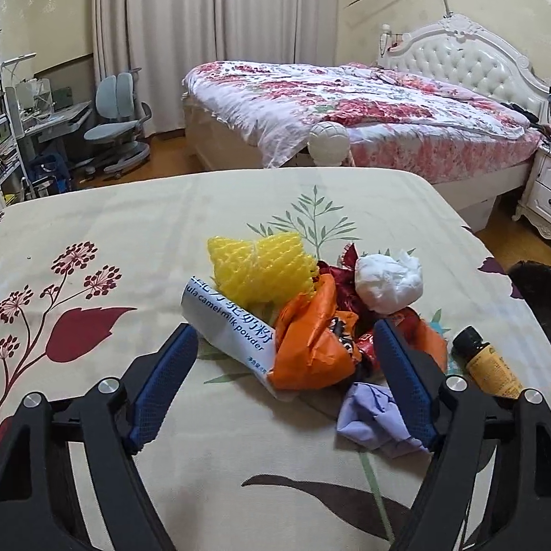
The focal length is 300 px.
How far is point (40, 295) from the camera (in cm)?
20.8
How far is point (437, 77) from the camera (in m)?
1.95
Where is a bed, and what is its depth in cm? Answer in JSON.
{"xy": [373, 121], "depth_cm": 69.7}
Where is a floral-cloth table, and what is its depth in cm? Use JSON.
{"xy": [89, 240], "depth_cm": 27.6}
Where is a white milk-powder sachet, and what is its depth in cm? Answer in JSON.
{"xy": [228, 326], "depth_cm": 16.3}
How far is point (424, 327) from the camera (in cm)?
16.0
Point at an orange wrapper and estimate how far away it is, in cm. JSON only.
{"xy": [309, 340], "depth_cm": 13.9}
